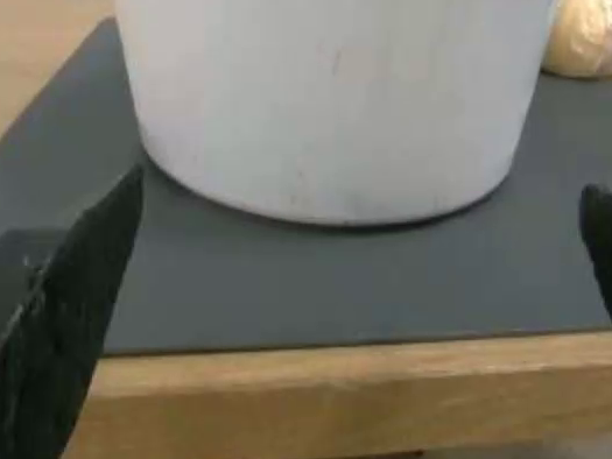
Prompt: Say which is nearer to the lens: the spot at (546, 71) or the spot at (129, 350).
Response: the spot at (129, 350)

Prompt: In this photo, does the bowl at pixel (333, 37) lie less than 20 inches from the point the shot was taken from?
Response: yes

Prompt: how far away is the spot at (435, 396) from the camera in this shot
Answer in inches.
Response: 6.8 inches

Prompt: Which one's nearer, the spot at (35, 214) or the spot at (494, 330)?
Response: the spot at (494, 330)

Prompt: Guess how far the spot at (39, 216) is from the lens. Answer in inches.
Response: 8.9 inches

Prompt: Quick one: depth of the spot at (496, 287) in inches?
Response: 8.1 inches

